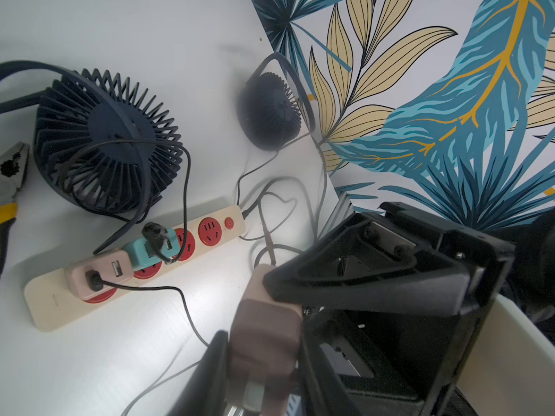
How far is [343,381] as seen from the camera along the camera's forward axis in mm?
116

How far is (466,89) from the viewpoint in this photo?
51.1cm

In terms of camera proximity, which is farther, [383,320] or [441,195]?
[441,195]

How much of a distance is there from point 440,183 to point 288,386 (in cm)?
68.3

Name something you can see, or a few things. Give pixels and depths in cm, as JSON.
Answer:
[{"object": "dark fan", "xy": [102, 136], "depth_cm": 20.4}, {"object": "power strip", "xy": [48, 308], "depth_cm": 18.1}, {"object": "free sockets", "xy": [210, 230], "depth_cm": 31.4}]

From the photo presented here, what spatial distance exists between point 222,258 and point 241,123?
0.24m

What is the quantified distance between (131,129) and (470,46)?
0.62 meters

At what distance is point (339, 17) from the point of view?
54.5cm

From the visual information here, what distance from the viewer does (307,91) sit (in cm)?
65.7

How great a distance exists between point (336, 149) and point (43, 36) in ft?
2.08

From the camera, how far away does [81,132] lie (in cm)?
19.5

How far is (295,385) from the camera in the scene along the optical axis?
0.276ft

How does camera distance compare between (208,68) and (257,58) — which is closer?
(208,68)

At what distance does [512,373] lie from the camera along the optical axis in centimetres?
10.7

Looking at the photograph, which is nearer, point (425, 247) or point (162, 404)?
point (425, 247)

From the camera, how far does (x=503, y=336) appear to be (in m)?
0.11

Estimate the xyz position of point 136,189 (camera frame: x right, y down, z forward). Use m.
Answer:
(-0.141, -0.018, 0.223)

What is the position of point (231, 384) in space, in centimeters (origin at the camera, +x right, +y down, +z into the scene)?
(-1.7, 6.0, 8.3)
